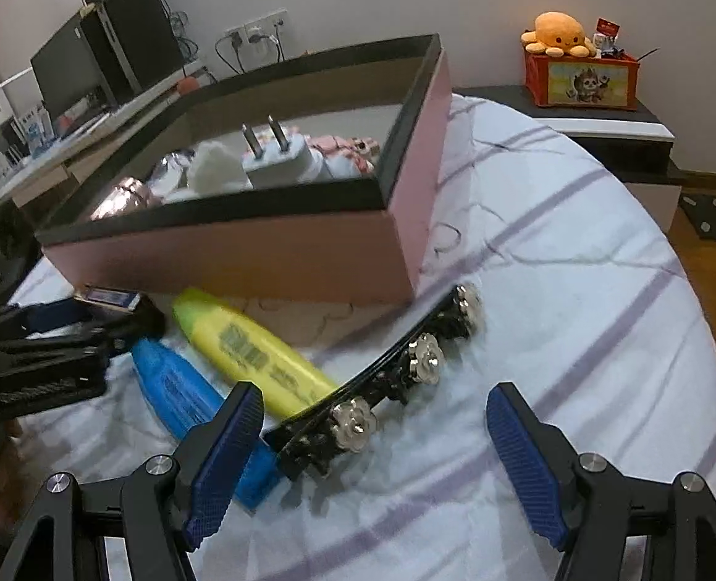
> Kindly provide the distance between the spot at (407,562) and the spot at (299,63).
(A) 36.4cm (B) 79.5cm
(A) 36.4cm
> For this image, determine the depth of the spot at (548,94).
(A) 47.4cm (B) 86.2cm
(B) 86.2cm
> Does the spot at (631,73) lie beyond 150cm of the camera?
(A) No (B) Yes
(A) No
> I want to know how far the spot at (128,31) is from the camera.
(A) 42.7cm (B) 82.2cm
(B) 82.2cm
